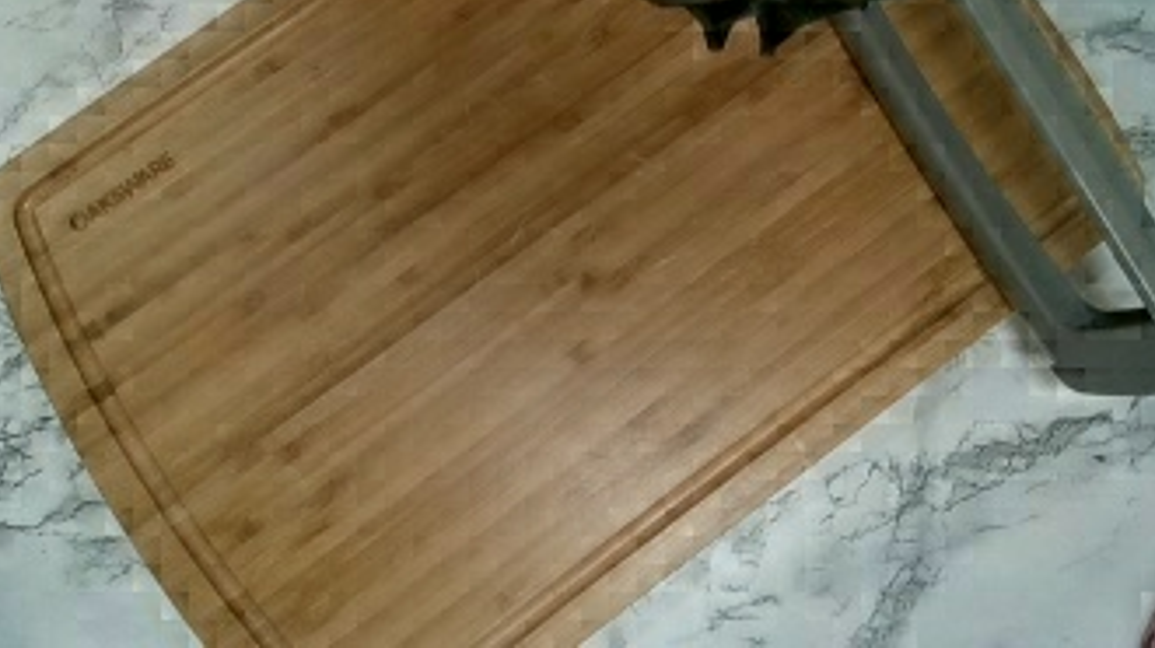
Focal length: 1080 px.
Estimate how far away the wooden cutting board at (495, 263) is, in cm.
43.7
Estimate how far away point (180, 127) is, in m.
0.455
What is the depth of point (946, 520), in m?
0.434
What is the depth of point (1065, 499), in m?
0.433
